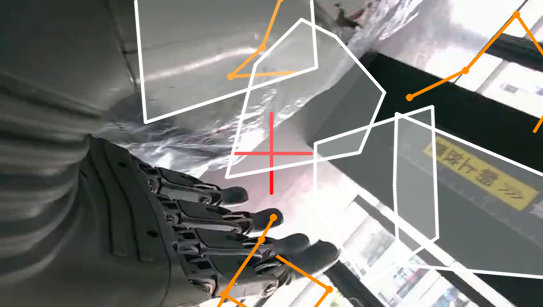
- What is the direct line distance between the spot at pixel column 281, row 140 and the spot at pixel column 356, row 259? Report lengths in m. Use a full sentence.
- Between the spot at pixel column 281, row 140 and the spot at pixel column 356, row 259, the distance is 2.517 m.
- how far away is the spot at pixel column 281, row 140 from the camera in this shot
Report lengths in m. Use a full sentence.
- The estimated depth of the spot at pixel column 281, row 140 from the camera is 0.339 m.
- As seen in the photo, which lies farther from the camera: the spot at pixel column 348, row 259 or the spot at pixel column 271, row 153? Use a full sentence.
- Of the spot at pixel column 348, row 259 and the spot at pixel column 271, row 153, the camera is farther from the spot at pixel column 348, row 259.
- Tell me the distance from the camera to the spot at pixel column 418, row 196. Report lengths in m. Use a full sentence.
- The spot at pixel column 418, row 196 is at a depth of 0.281 m.
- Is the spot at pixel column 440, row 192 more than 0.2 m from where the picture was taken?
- yep
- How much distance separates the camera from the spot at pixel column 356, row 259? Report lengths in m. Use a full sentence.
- The spot at pixel column 356, row 259 sits 2.532 m from the camera.
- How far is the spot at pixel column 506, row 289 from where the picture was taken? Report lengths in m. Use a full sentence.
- The spot at pixel column 506, row 289 appears at a camera distance of 0.224 m.
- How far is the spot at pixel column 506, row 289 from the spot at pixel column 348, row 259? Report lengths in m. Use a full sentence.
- The spot at pixel column 506, row 289 and the spot at pixel column 348, row 259 sit about 2.537 m from each other.
